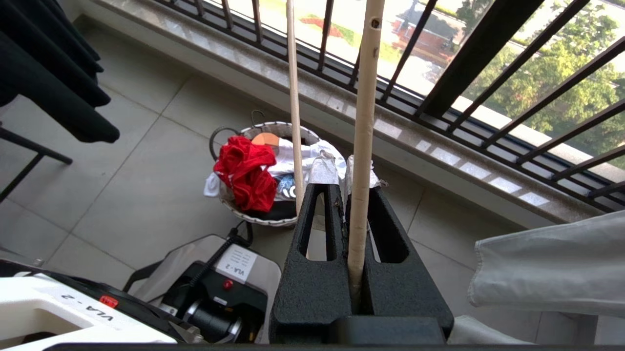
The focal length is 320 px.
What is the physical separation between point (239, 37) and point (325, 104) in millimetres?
407

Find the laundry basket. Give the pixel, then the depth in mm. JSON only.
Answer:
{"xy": [273, 131], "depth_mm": 1094}

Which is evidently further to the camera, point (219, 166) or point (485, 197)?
point (485, 197)

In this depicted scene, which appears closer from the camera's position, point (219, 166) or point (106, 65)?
point (219, 166)

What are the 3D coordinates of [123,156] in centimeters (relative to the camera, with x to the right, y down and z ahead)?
(-81.8, -8.4, 134.7)

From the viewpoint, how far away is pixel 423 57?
0.95m

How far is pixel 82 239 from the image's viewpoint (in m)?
1.24

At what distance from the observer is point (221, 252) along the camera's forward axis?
3.240 feet

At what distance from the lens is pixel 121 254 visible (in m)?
1.23

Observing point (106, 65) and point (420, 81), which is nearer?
point (420, 81)

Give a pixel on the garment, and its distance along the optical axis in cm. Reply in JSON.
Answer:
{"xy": [247, 173], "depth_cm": 91.9}

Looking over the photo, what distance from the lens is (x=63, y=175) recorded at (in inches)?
51.94

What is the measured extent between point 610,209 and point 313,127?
1.06m

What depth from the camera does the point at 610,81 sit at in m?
0.73

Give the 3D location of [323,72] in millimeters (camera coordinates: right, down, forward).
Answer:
(26, -370, 1132)

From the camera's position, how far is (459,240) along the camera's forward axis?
129.2 cm

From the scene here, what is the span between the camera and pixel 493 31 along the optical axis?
0.75 metres

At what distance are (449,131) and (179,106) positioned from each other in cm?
112.8

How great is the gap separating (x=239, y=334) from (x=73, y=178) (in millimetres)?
967
